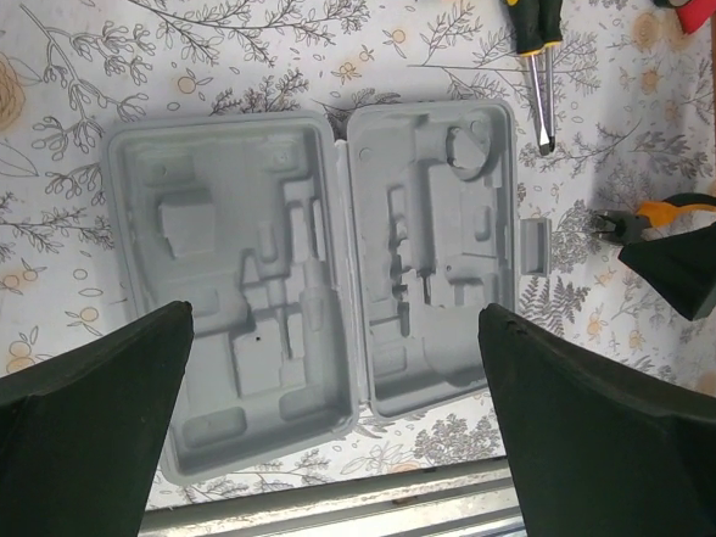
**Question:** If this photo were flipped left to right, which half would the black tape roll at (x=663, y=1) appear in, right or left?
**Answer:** left

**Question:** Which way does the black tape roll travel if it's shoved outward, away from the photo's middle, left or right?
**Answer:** right

